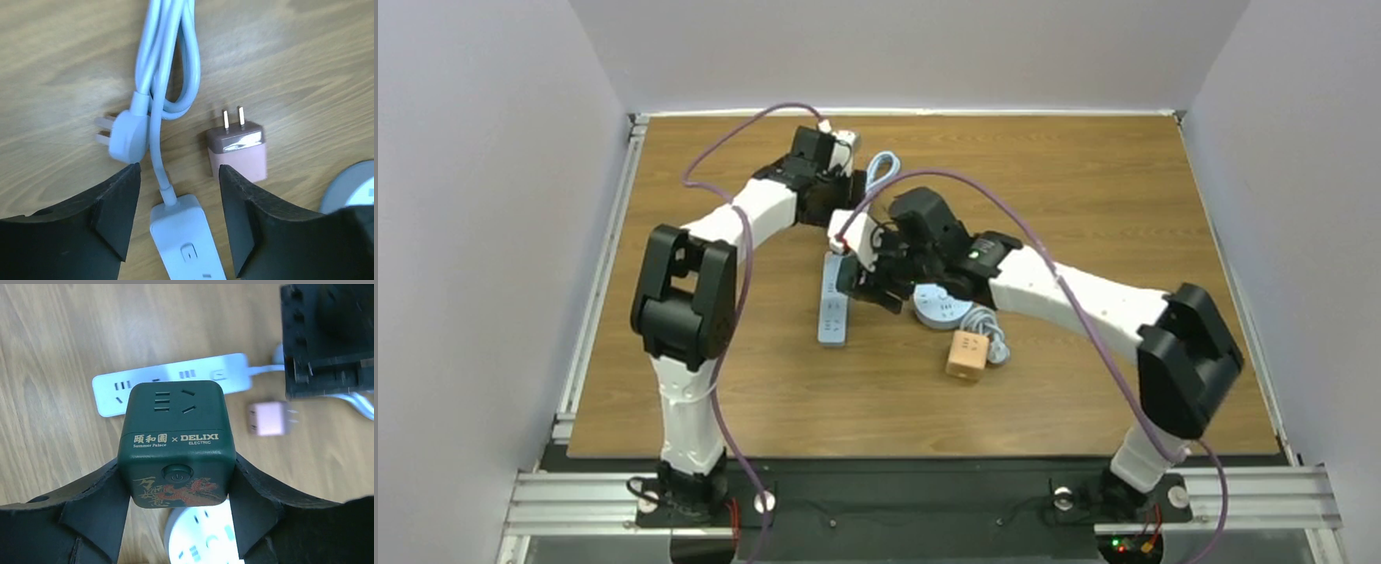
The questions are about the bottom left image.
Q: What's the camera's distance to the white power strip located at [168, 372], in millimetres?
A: 250
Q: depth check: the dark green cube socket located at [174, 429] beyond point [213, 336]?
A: no
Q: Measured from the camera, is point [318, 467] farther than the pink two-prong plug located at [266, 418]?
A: yes
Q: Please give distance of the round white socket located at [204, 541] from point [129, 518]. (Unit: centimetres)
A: 9
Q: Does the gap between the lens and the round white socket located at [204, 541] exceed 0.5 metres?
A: no
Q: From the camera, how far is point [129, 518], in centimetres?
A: 27
